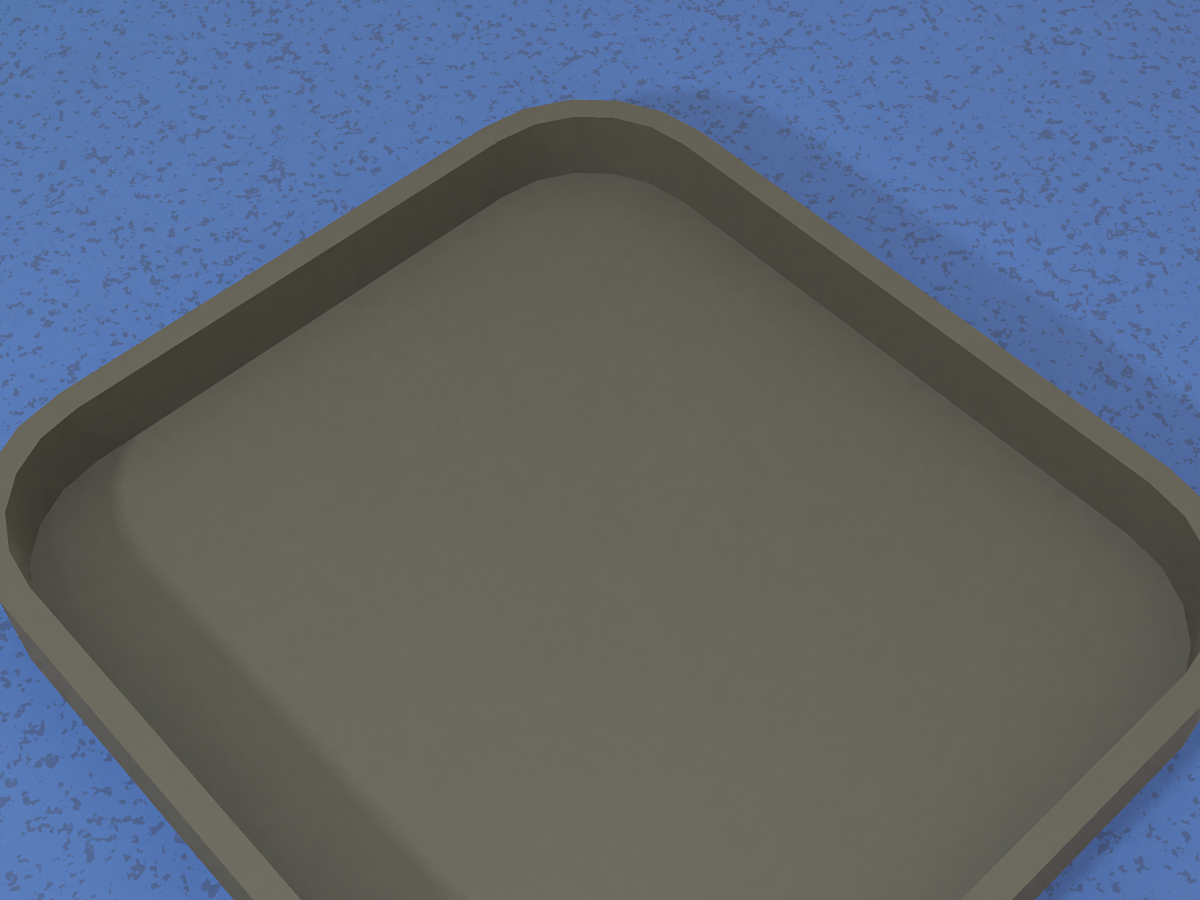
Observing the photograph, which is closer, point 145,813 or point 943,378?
point 145,813

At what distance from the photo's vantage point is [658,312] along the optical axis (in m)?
0.346

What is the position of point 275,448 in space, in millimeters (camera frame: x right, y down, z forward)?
(-61, 0, 327)

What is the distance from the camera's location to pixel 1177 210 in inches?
14.43

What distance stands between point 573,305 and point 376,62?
0.088 meters

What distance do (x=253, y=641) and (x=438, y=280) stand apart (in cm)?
8.8

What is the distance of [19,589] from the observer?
0.290 m

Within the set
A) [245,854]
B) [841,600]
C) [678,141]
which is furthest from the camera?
[678,141]

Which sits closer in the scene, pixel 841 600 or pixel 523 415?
pixel 841 600

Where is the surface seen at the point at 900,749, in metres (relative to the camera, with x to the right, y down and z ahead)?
(0.050, 0.049, 0.289)

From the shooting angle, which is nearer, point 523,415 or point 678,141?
point 523,415

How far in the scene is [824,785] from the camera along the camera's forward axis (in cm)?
28.6

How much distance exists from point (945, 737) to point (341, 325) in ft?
0.462

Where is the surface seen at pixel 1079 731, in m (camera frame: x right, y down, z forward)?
(0.080, 0.047, 0.291)

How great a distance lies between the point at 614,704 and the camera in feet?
0.966

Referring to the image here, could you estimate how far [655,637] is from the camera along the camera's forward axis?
0.302 m

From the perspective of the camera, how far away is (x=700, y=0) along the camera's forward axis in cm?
40.7

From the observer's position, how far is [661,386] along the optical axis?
0.335 metres

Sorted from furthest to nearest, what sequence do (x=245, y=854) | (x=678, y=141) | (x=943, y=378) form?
(x=678, y=141) > (x=943, y=378) > (x=245, y=854)

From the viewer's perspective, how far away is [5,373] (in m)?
0.342

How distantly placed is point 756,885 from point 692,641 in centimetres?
4.5

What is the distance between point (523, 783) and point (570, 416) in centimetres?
7.6
